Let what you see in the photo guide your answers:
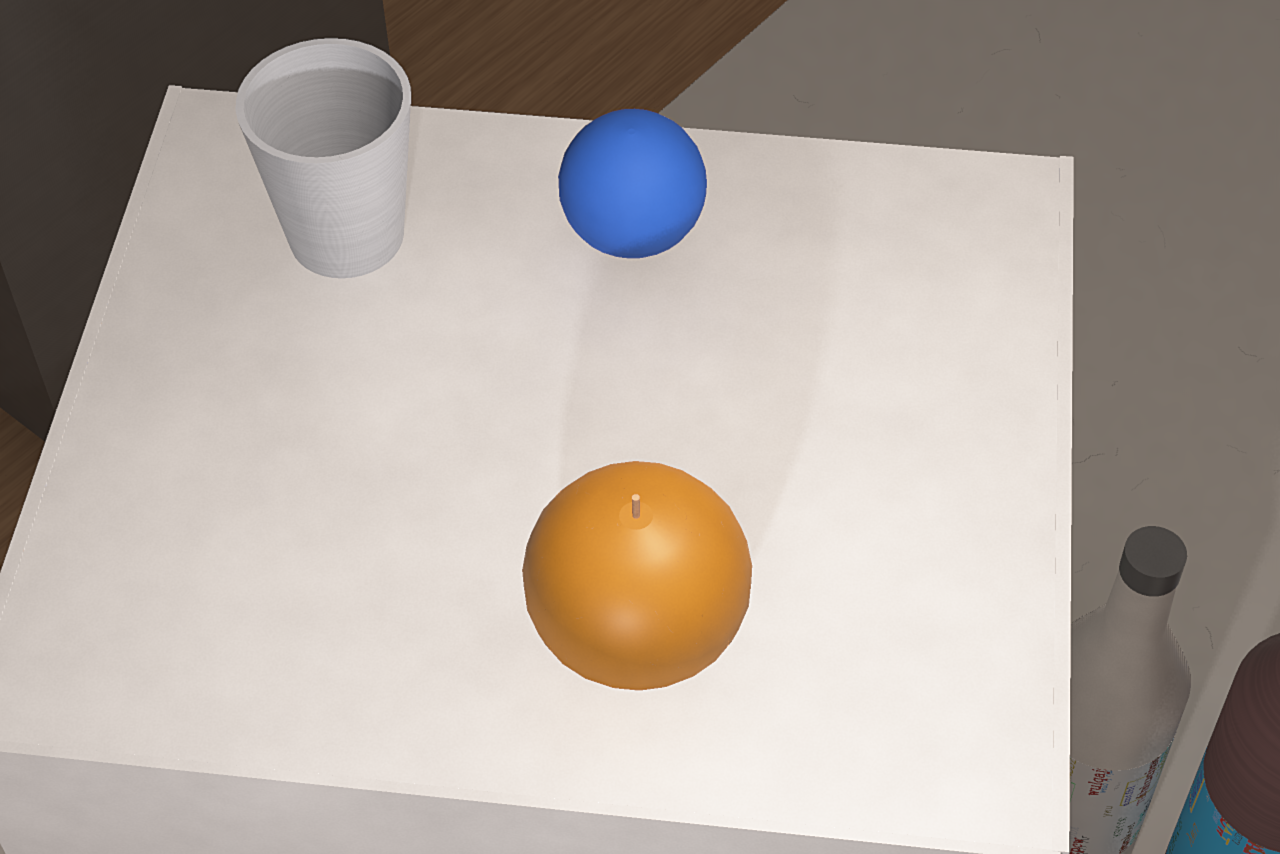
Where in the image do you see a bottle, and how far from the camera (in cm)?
[1125,695], 114.5 cm

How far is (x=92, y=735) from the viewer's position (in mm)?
763

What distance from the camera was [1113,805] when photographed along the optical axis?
1219mm

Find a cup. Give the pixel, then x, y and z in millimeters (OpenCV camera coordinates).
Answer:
[327, 118], at (-122, -121, 880)

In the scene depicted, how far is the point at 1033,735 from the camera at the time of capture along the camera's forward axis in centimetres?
75.9

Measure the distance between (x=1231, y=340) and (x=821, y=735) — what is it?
881mm

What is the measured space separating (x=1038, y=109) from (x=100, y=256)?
109.2 centimetres

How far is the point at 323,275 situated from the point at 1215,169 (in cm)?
95.0

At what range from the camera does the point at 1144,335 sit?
1.557 metres

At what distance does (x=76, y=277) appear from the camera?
2.341 m

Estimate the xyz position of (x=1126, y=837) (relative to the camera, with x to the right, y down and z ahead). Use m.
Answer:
(0.273, 0.231, 1.263)

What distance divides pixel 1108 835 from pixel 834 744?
542 millimetres

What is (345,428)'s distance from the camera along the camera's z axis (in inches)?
33.06

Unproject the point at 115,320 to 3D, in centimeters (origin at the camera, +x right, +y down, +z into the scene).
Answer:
(-20.3, -4.1, 87.2)

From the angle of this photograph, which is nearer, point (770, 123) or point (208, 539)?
point (208, 539)

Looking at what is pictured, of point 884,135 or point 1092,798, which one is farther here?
point 884,135

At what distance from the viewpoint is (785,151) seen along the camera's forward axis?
923 millimetres

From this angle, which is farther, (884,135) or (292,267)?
(884,135)

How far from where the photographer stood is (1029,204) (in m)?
0.904
